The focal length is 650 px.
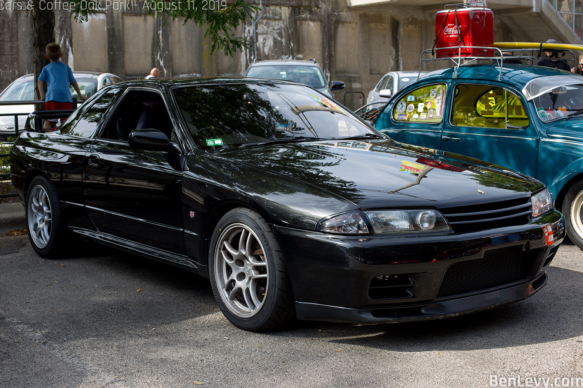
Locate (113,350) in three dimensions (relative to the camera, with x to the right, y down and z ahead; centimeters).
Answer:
(-98, 86, 354)

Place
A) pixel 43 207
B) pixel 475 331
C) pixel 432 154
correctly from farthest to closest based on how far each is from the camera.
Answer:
pixel 43 207, pixel 432 154, pixel 475 331

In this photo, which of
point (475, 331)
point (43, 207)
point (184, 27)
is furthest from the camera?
point (184, 27)

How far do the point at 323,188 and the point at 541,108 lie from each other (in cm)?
353

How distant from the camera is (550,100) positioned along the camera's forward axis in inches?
247

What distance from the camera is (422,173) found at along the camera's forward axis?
3.87 m

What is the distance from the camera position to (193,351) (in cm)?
351

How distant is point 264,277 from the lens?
375 cm

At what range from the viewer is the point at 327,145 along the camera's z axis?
4.46 metres

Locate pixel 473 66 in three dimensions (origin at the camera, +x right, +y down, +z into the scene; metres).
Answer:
(1.94, -1.36, 6.88)

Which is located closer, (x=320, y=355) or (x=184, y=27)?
(x=320, y=355)

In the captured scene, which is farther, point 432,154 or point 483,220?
point 432,154

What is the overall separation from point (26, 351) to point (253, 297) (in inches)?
50.5

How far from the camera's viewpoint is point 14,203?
25.9ft

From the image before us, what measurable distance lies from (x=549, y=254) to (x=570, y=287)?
2.80 ft

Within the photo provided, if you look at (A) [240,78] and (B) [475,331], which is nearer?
(B) [475,331]

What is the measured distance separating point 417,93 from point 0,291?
15.6 ft

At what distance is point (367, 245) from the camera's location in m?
3.23

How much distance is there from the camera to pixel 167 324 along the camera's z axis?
397 cm

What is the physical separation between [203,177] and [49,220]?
2348mm

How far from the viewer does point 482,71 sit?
6.69m

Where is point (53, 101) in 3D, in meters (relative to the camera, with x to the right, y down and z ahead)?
(-3.44, -1.33, 9.31)

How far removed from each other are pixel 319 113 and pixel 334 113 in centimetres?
18
